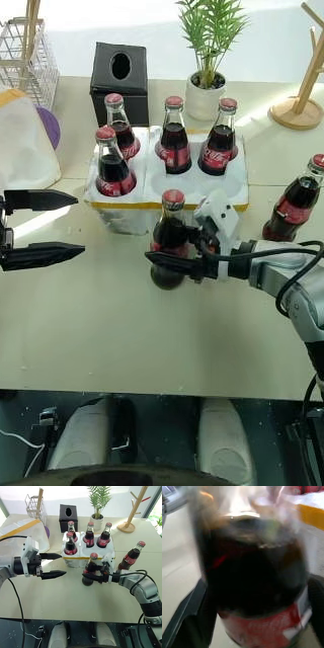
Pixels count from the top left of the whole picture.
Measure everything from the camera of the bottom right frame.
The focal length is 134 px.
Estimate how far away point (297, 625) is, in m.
0.06
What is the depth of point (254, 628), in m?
0.06
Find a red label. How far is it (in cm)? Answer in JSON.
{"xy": [267, 627], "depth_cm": 6.0}
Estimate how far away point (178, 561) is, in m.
0.30
